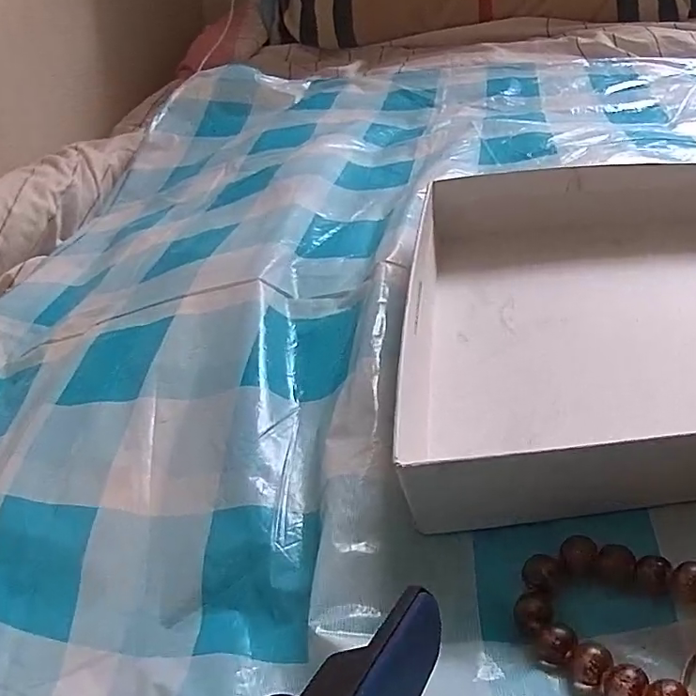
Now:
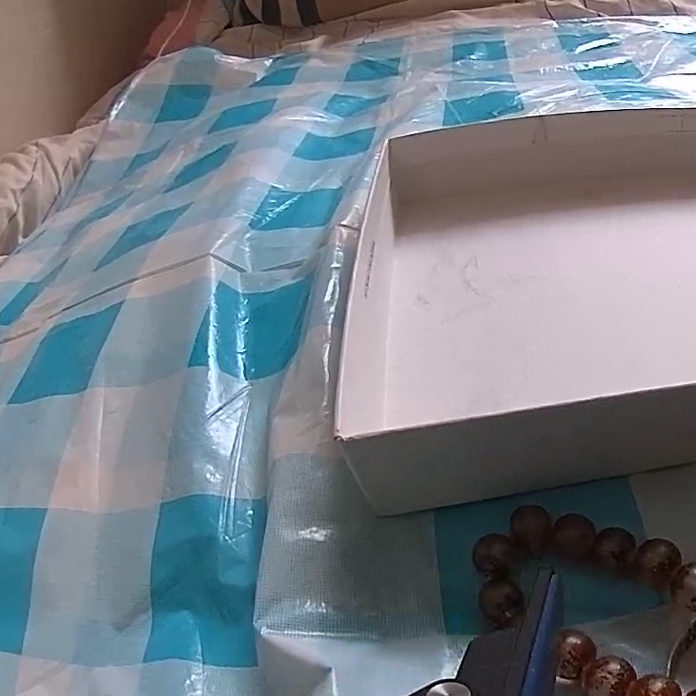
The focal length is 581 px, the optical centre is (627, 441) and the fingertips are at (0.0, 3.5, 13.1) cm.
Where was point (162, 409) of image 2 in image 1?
[214, 424]
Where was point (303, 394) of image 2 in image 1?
[355, 421]
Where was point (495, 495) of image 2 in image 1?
[527, 521]
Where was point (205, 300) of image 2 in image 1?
[255, 323]
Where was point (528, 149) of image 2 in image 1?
[562, 196]
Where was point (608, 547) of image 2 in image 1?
[645, 570]
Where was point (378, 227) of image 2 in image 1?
[424, 267]
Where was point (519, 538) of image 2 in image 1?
[566, 561]
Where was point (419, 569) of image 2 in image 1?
[459, 583]
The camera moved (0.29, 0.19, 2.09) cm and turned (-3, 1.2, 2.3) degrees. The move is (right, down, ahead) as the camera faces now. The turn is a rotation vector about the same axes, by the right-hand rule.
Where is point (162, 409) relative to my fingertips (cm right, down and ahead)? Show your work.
Same point in image 1: (214, 424)
Lens distortion: too large to triangulate
Estimated depth ≈ 16.1 cm
Right of the camera ≈ -17.0 cm
Down from the camera ≈ -1.2 cm
From the fingertips = (right, down, depth) − fingertips = (-17.0, -1.2, 16.1) − (0.0, 3.5, 13.1) = (-17.0, -4.7, 3.0) cm
Would the fingertips close on that exact spot? no
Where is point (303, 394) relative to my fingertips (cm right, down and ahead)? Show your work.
Same point in image 1: (355, 421)
Lens distortion: too large to triangulate
Estimated depth ≈ 16.6 cm
Right of the camera ≈ -10.4 cm
Down from the camera ≈ -1.5 cm
From the fingertips = (right, down, depth) − fingertips = (-10.4, -1.5, 16.6) − (0.0, 3.5, 13.1) = (-10.4, -5.0, 3.5) cm
Would the fingertips close on that exact spot? no
